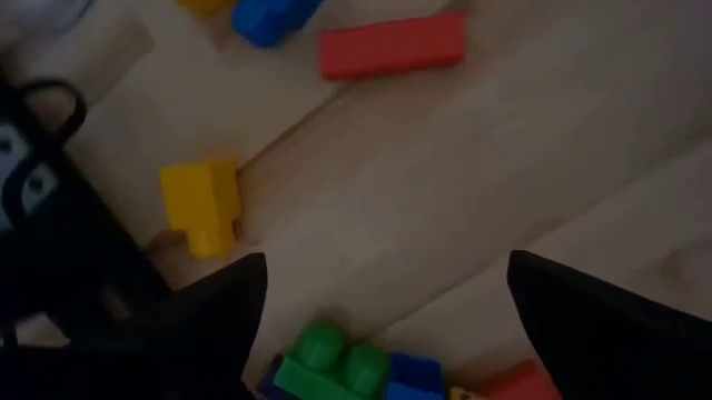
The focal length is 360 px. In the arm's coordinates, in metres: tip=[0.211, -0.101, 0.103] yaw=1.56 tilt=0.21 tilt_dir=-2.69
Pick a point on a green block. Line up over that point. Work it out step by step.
Green block: at (328, 361)
Where the gripper would land: (393, 205)
Gap right in the image ~ -0.037 m
Gap up in the image ~ -0.092 m
Image right, in the arm's axes = (cos(yaw), sin(yaw)) = (cos(1.56), sin(1.56)) = (0.011, 1.000)
Image up, in the arm's axes = (-sin(yaw), cos(yaw)) = (-1.000, 0.011)
Move = gap right * image right + gap up * image up = -0.037 * (0.011, 1.000) + (-0.092) * (-1.000, 0.011) = (0.092, -0.038) m
New position = tip + move = (0.211, -0.101) + (0.092, -0.038) = (0.303, -0.139) m
Length of the move = sqrt(0.092**2 + (-0.038)**2) = 0.100 m
Already lined up (within 0.02 m)? 0.100 >= 0.02, so no
